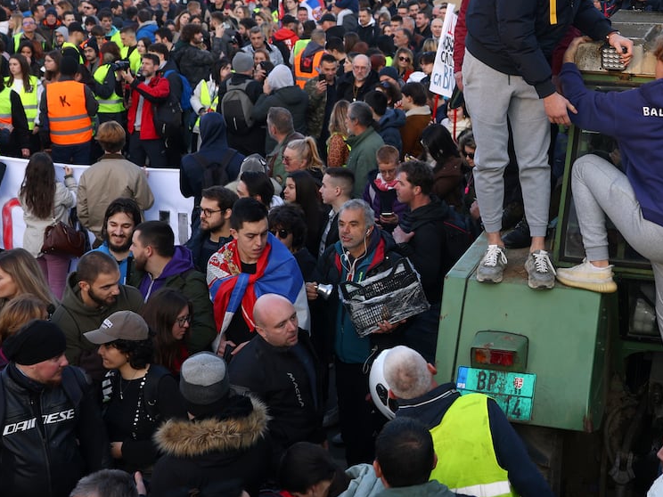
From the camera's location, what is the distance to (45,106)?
42.0 feet

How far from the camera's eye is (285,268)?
22.4ft

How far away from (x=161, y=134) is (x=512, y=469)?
373 inches

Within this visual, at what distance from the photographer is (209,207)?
732 cm

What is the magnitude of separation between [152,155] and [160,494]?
30.8 feet

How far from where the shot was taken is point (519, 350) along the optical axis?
515cm

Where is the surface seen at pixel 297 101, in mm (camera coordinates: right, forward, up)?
(-326, 11833, 1412)

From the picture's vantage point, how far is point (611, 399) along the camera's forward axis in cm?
599

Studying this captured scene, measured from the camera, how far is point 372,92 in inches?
438

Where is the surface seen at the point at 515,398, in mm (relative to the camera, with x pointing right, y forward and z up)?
(771, 5135, -629)

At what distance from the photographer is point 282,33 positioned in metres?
19.1

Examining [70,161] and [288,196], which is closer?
[288,196]

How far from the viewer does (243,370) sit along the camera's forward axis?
18.7ft

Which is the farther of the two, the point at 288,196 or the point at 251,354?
the point at 288,196

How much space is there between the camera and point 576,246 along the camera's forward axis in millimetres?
5628

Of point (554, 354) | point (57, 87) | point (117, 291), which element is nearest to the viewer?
point (554, 354)

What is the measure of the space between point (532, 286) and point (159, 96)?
8622 mm

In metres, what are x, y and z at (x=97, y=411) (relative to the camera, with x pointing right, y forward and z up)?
(-1.03, 5.46, -0.71)

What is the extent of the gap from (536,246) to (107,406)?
2154mm

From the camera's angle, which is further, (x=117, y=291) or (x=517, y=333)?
(x=117, y=291)

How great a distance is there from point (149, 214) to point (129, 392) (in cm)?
467

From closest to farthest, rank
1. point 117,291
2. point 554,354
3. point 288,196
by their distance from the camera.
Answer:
point 554,354, point 117,291, point 288,196

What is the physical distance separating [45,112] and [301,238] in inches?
243
